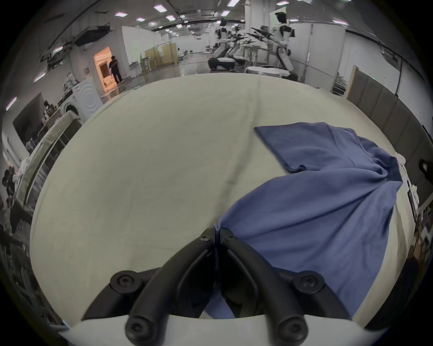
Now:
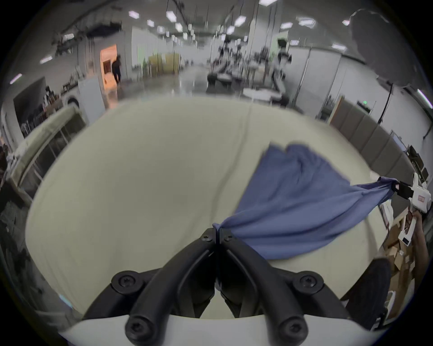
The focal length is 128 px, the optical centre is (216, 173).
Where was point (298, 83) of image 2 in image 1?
[304, 61]
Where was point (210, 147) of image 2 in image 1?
[209, 127]
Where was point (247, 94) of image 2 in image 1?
[253, 69]
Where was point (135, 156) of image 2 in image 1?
[110, 155]
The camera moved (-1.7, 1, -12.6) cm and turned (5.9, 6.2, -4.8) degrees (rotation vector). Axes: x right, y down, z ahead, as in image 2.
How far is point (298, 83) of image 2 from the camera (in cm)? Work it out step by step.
Same point in image 1: (304, 61)
Lens distortion: too large to triangulate
Estimated depth ≈ 232.7 cm
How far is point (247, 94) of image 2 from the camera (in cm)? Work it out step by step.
Same point in image 1: (253, 69)
Lens distortion: too large to triangulate
Estimated depth ≈ 110.2 cm
